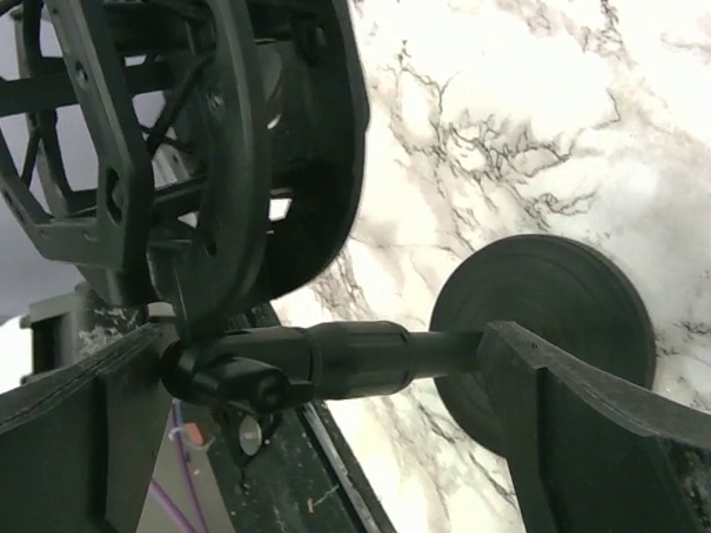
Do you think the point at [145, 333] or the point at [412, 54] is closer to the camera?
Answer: the point at [145, 333]
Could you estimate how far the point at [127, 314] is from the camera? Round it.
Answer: 39 cm
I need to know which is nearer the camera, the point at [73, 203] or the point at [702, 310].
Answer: the point at [73, 203]
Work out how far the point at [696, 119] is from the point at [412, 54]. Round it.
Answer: 18 cm
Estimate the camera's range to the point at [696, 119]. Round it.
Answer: 22 cm
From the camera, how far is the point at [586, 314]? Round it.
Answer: 23 cm
